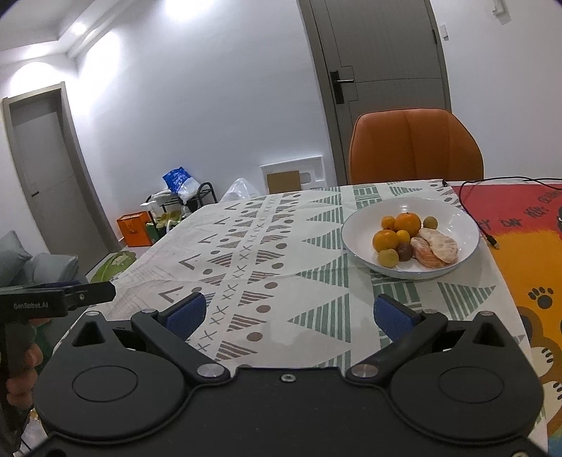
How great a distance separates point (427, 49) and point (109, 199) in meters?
3.282

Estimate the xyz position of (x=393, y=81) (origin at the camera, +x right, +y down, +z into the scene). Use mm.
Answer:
(690, -994, 1417)

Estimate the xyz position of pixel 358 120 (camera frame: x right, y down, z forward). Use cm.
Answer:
(23.2, -37.1, 79.3)

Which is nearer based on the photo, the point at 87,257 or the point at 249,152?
the point at 249,152

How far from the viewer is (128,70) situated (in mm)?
1697

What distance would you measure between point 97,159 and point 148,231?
3.514ft

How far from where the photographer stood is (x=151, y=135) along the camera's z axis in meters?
1.989

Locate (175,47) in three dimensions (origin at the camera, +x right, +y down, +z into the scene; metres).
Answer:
(-0.898, -1.466, 1.562)

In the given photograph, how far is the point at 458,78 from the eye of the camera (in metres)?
1.135

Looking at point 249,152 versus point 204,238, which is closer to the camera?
point 204,238

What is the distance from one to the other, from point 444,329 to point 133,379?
9.4 centimetres

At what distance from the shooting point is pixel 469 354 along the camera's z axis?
0.176 ft

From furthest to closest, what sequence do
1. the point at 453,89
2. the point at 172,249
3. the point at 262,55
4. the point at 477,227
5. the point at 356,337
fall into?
the point at 262,55
the point at 453,89
the point at 172,249
the point at 477,227
the point at 356,337

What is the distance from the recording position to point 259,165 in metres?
1.934

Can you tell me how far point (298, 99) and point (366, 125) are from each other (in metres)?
1.034

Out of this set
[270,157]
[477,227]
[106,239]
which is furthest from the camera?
[106,239]

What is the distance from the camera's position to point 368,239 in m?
0.396

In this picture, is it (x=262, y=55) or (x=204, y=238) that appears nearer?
(x=204, y=238)

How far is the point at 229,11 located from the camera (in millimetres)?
1362

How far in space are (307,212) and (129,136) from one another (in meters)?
2.311

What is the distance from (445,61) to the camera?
4.014 feet

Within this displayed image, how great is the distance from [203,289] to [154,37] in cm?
228.2

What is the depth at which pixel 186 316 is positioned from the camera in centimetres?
10.6
